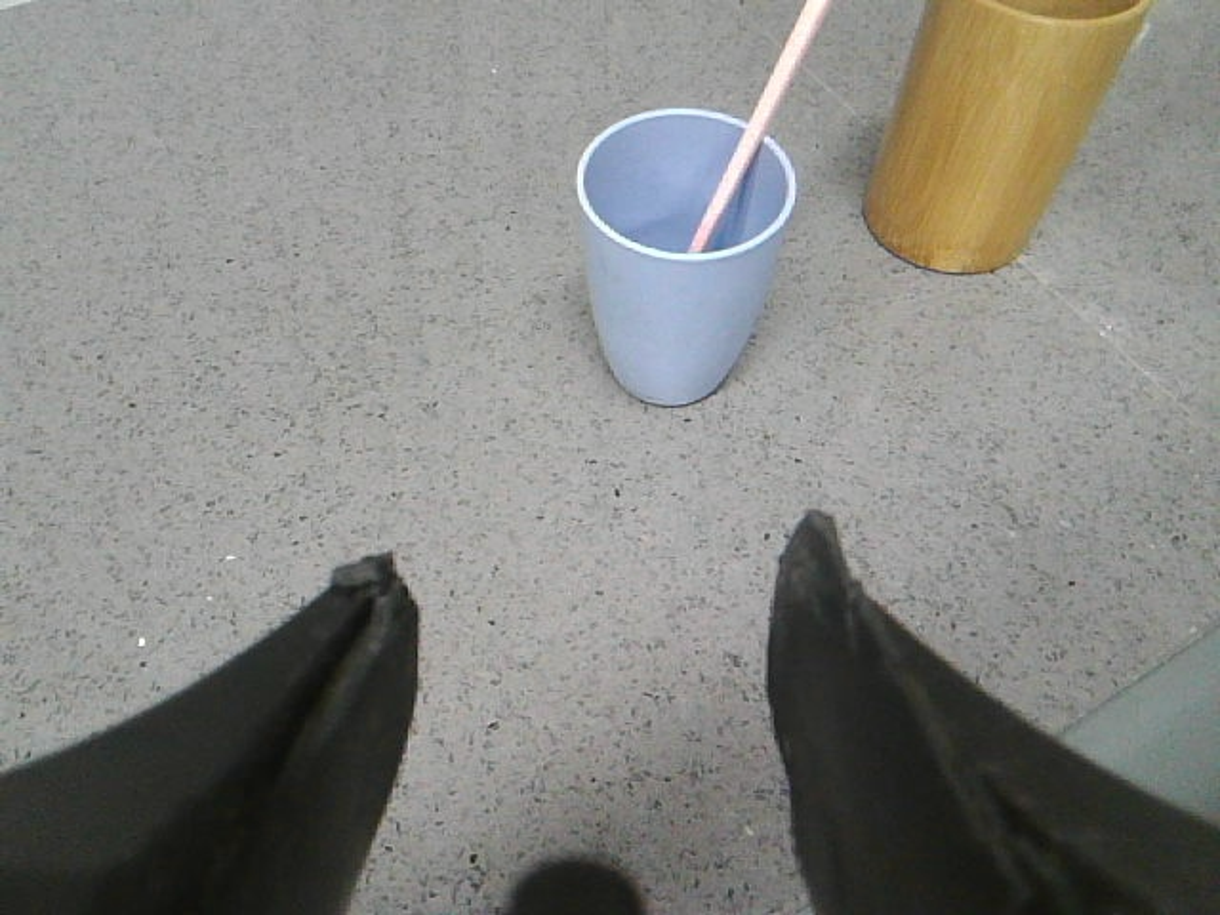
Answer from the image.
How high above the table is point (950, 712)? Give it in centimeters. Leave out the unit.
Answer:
24.8
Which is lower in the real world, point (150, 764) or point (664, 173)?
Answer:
point (664, 173)
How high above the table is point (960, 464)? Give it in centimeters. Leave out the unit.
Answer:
0.0
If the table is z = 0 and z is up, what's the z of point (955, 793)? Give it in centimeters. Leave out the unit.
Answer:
25.1
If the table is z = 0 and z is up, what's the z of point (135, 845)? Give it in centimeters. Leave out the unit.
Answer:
26.4
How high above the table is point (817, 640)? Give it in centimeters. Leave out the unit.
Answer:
22.9
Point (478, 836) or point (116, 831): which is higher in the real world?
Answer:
point (116, 831)
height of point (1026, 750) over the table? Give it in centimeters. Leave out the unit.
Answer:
25.2
